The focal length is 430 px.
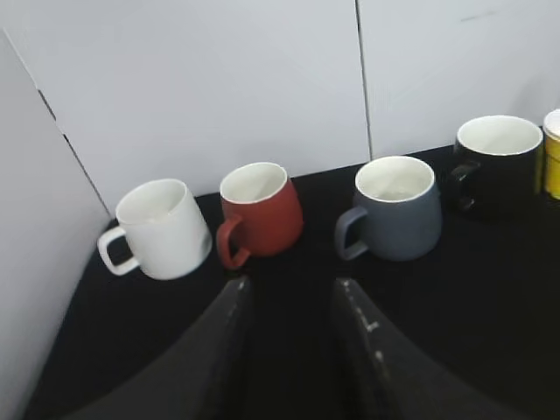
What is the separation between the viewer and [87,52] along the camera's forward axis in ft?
1.72

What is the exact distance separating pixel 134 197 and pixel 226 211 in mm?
120

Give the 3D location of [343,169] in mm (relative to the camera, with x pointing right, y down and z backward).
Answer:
(92, -37, -624)

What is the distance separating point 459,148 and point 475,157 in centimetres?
2.3

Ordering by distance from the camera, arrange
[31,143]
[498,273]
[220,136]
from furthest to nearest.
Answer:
[220,136] > [31,143] > [498,273]

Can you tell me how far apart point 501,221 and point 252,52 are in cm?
35.0

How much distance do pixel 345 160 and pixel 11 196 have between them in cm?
41.7

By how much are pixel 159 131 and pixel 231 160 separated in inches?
4.15

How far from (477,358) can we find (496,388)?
27 millimetres

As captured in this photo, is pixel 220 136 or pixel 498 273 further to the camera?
pixel 220 136

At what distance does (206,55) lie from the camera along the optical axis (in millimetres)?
536

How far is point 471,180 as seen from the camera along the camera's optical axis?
458 mm

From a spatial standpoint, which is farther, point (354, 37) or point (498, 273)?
point (354, 37)

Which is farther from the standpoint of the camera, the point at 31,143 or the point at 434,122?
the point at 434,122

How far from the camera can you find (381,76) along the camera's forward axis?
0.56m

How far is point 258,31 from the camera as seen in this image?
0.52m

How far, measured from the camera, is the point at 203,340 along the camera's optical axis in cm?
7.9

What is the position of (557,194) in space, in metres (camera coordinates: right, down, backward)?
(0.306, 0.000, -0.479)

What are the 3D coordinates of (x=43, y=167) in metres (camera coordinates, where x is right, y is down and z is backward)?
(-0.282, -0.033, -0.518)

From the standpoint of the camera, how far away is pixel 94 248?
586mm

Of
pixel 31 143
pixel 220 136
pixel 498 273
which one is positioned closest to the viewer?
pixel 498 273

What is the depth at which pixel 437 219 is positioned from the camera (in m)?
0.44

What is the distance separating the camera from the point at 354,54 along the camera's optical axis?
21.43 inches
